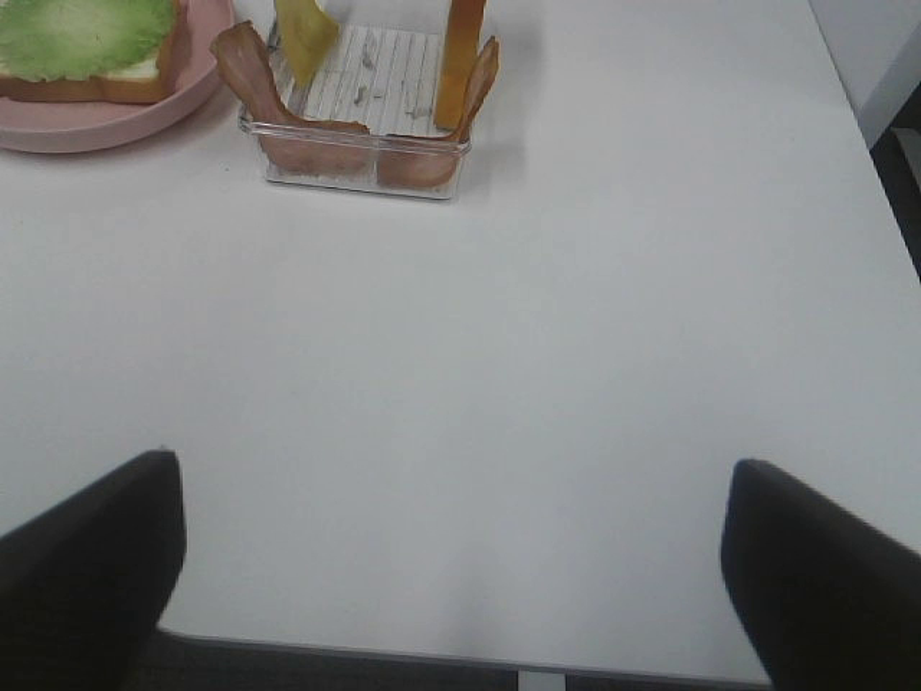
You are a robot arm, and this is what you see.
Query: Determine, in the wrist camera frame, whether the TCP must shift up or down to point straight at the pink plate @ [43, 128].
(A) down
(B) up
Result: B
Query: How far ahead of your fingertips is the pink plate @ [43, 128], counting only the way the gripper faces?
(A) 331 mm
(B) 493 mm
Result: A
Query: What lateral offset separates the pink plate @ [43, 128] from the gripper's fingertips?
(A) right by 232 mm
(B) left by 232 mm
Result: B
